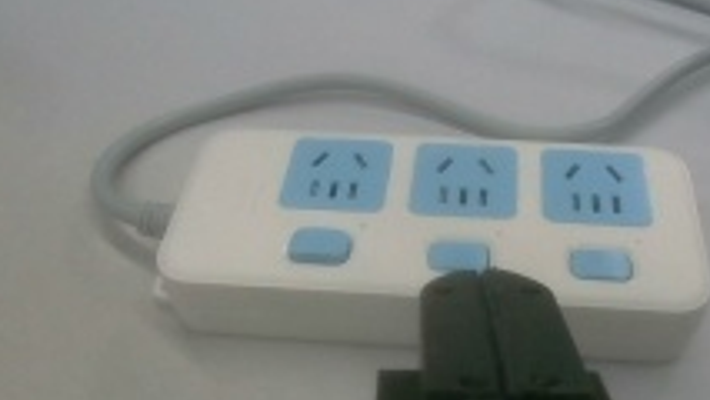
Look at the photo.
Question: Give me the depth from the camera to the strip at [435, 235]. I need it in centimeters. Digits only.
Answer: 22

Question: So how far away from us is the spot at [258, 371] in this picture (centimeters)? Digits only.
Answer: 23

